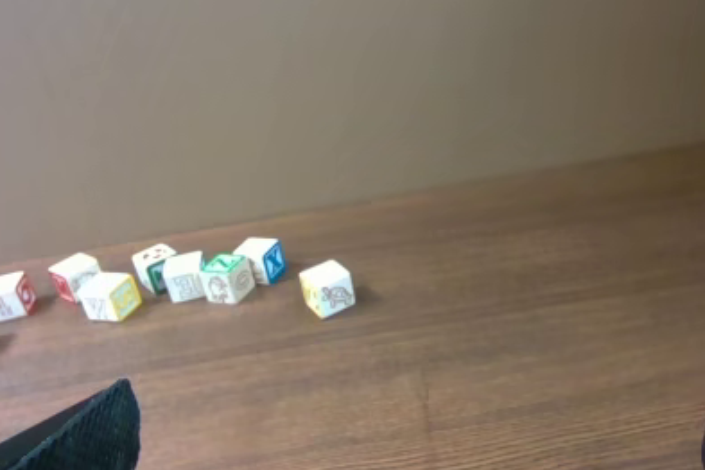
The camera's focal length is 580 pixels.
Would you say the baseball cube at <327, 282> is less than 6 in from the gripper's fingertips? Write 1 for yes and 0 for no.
0
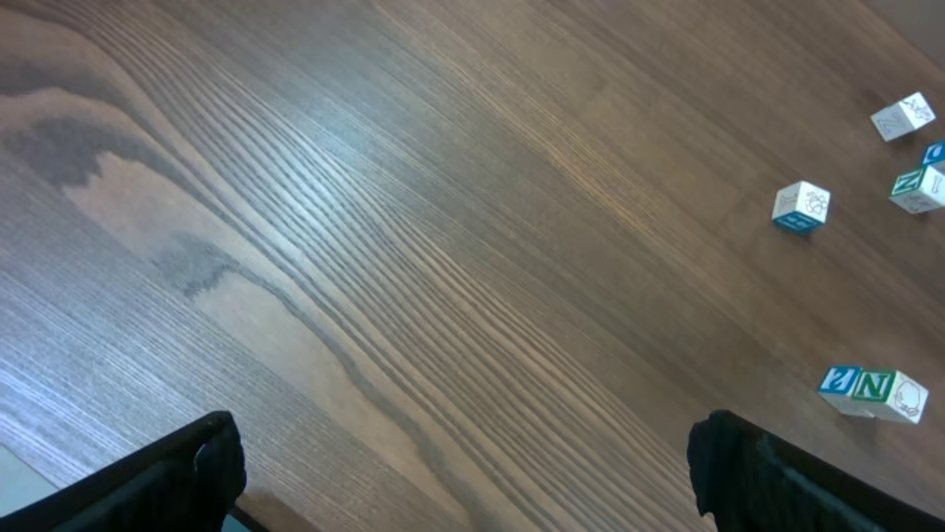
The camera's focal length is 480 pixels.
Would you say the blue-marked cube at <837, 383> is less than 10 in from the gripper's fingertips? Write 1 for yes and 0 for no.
0
